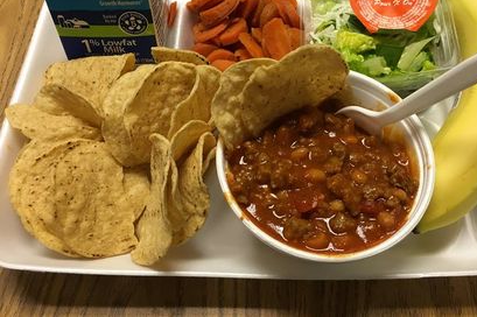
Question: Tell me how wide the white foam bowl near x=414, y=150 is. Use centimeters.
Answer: The real-world width of the white foam bowl near x=414, y=150 is close to 10.4 centimeters.

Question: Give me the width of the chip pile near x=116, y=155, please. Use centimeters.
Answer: The chip pile near x=116, y=155 has a width of 11.2 centimeters.

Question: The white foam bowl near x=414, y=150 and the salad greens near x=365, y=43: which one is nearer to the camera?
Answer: Between the white foam bowl near x=414, y=150 and the salad greens near x=365, y=43, the one closer to the camera is the white foam bowl.

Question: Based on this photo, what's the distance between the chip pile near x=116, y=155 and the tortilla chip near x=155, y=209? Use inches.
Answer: The segment joining the chip pile near x=116, y=155 and the tortilla chip near x=155, y=209 has a length of 1.9 inches.

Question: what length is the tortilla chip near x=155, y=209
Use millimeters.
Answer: End to end, the tortilla chip near x=155, y=209 spans about 65 millimeters.

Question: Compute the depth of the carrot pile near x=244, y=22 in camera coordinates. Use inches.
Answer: The carrot pile near x=244, y=22 sits 21.1 inches from the camera.

